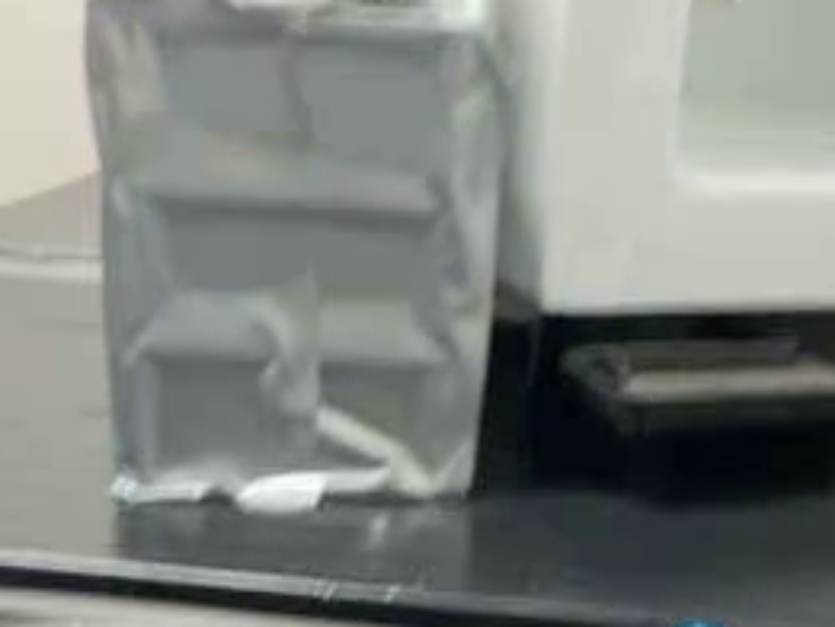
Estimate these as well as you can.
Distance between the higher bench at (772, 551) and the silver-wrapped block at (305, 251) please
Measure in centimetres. 12.9 centimetres.
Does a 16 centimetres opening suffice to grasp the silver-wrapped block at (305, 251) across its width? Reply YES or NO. YES.
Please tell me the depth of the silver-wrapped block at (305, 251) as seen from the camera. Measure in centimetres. 32.2 centimetres.
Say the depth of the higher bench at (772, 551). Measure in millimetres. 327 millimetres.
